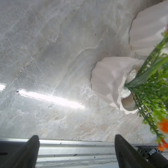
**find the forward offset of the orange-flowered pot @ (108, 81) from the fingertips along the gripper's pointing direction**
7.5 cm.

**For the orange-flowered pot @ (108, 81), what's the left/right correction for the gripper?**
5.1 cm right.

